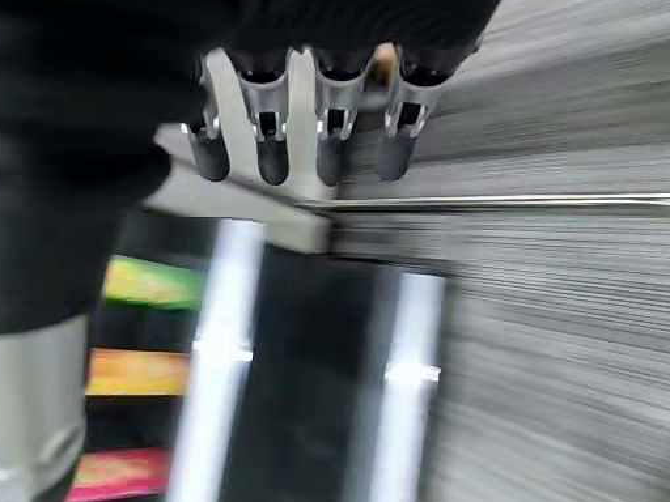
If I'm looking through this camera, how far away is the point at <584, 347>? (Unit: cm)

69.0cm.

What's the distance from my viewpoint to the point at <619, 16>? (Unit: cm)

73.1cm.

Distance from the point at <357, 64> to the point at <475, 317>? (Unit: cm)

71.2cm.

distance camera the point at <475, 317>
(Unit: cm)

79.1cm.

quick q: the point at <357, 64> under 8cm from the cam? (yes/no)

No.

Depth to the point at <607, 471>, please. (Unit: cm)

64.1cm.

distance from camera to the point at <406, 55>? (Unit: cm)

12.6cm.

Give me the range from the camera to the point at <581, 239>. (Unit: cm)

72.1cm.

